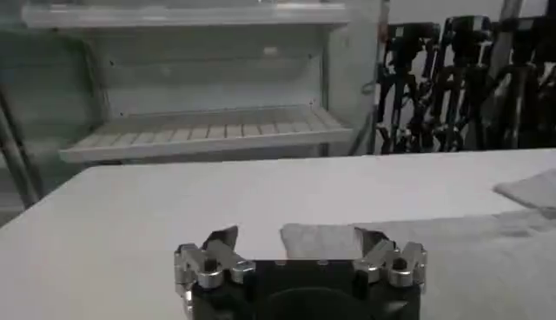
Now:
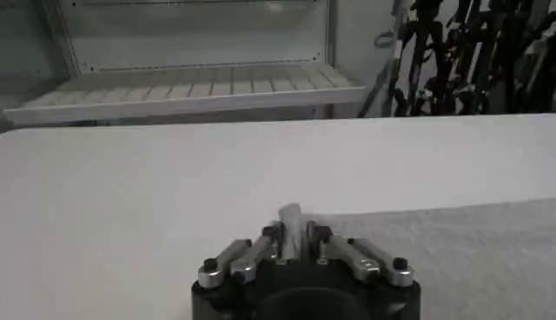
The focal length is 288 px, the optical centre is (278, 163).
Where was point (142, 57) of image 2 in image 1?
[164, 104]
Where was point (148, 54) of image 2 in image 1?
[169, 101]
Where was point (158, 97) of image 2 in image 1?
[181, 139]
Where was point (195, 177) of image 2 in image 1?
[231, 196]
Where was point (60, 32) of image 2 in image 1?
[98, 85]
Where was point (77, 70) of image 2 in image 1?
[109, 115]
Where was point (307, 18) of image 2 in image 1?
[304, 71]
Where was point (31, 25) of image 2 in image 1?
[78, 81]
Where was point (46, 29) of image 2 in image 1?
[88, 83]
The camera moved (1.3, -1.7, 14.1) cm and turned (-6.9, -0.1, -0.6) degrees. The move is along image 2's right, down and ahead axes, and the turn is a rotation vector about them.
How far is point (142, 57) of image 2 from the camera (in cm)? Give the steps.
In image 1: (164, 104)
Lens distortion: small
With the camera's turn undone = (164, 104) rotated by (6.9, 0.1, 0.6) degrees = (162, 66)
Parallax in x = 162 - 142 = 20 px
Pixels from centre = 162 - 278 = -116 px
Depth = (focal length × move right - pixels from centre × move ahead) / parallax = (288 × 1.3 - (-116) × 14.1) / 20 = (374.4 - (-1635.6)) / 20 = 2010 / 20 = 100.5 cm
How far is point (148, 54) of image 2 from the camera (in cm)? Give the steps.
In image 1: (169, 101)
Lens distortion: small
With the camera's turn undone = (169, 101) rotated by (6.9, 0.1, 0.6) degrees = (167, 62)
Parallax in x = 167 - 148 = 19 px
Pixels from centre = 167 - 278 = -111 px
Depth = (focal length × move right - pixels from centre × move ahead) / parallax = (288 × 1.3 - (-111) × 14.1) / 19 = (374.4 - (-1565.1)) / 19 = 1939.5 / 19 = 102.1 cm
